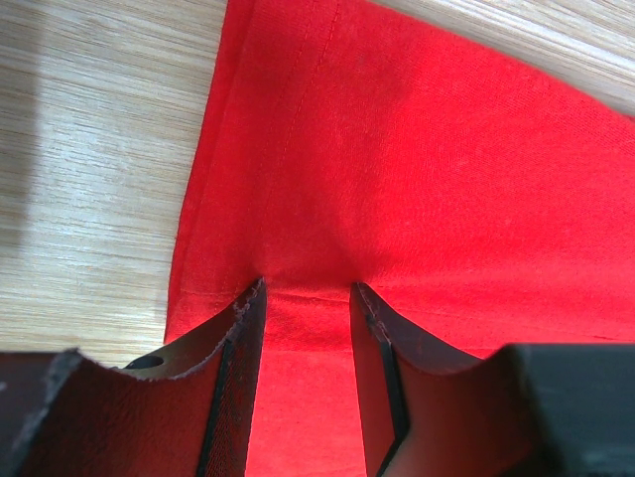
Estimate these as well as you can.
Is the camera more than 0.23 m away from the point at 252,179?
nope

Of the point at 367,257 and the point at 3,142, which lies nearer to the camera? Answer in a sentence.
Measured from the camera, the closer of the point at 367,257 and the point at 3,142 is the point at 3,142.

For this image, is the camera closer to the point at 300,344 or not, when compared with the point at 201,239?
nope

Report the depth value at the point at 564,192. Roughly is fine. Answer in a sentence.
The camera sees the point at 564,192 at a depth of 0.15 m.

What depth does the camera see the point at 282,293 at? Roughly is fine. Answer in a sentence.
The point at 282,293 appears at a camera distance of 0.15 m.

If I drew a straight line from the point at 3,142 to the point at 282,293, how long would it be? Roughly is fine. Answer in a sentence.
From the point at 3,142 to the point at 282,293 it is 0.10 m.

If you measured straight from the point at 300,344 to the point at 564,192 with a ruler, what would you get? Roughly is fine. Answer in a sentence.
The 3D distance between the point at 300,344 and the point at 564,192 comes to 0.13 m.

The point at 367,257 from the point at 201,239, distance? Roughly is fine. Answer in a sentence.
The 3D distance between the point at 367,257 and the point at 201,239 comes to 0.06 m.

